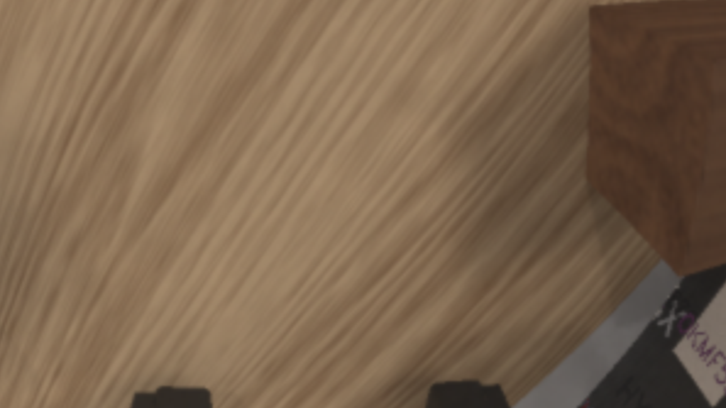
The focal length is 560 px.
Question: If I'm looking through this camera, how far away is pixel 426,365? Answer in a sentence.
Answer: It's 11.4cm away.

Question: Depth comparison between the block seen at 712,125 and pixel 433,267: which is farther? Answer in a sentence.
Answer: It would be pixel 433,267.

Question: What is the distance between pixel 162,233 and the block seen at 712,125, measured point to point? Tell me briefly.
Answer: approx 8.3cm

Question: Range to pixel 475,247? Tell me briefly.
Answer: Depth: 10.1cm.

